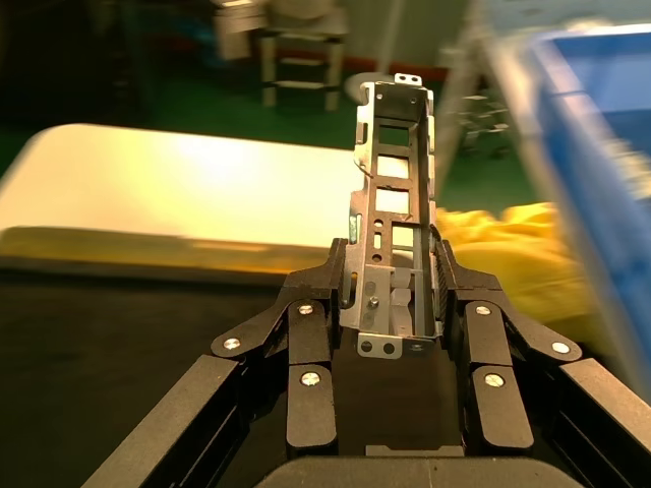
please estimate depth for the black container at pixel (86, 336)
A) 0.47 meters
B) 0.24 meters
Answer:
A) 0.47 meters
For this image, determine the depth of the point at (456, 311).
A) 0.07 meters
B) 0.27 meters
C) 0.17 meters
D) 0.11 meters
Answer:
D) 0.11 meters
Could you estimate how far the point at (298, 300) is from the camera?
A) 0.11 meters
B) 0.07 meters
Answer:
A) 0.11 meters
